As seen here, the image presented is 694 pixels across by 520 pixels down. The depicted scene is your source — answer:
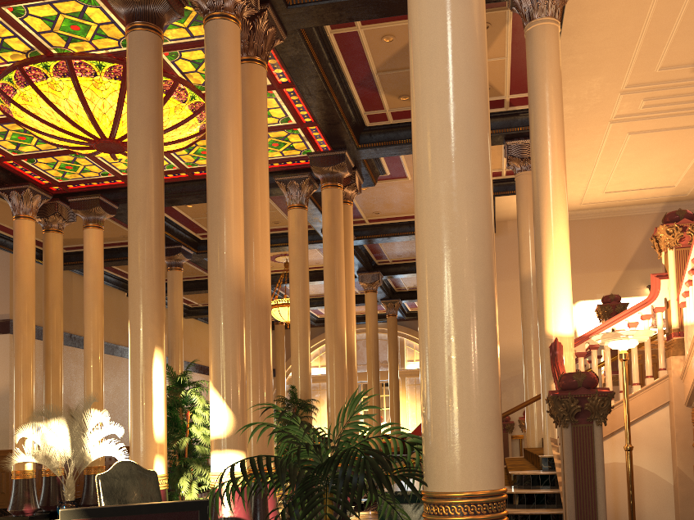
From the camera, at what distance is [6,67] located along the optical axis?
1006 centimetres

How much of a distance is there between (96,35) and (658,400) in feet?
25.6

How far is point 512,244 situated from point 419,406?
1211 cm

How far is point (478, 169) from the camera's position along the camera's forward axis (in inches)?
124

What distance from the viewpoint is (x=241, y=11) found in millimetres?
7789

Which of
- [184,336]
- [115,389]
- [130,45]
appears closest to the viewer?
[130,45]

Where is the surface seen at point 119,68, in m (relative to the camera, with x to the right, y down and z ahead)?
(-2.93, -2.38, 9.91)

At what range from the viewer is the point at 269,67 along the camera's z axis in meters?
10.2

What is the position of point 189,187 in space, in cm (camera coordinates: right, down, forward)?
(-296, -129, 1405)

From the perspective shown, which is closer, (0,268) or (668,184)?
(668,184)

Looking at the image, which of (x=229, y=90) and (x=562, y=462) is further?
(x=229, y=90)

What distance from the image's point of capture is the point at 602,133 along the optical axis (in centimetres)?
1278

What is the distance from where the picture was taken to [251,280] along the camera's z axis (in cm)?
778

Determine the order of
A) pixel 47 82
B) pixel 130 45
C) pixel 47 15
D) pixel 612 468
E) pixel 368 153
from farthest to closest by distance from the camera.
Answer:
pixel 368 153
pixel 47 82
pixel 47 15
pixel 130 45
pixel 612 468

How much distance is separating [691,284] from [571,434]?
231cm

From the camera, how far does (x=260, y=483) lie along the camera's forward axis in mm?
2917

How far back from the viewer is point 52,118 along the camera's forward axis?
10497 mm

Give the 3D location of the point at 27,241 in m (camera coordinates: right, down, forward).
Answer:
(-5.62, -0.26, 13.17)

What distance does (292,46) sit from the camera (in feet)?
30.1

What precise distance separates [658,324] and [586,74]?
16.8 feet

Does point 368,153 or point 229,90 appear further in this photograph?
point 368,153

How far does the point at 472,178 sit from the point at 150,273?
15.6ft

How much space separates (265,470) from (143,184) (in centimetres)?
312
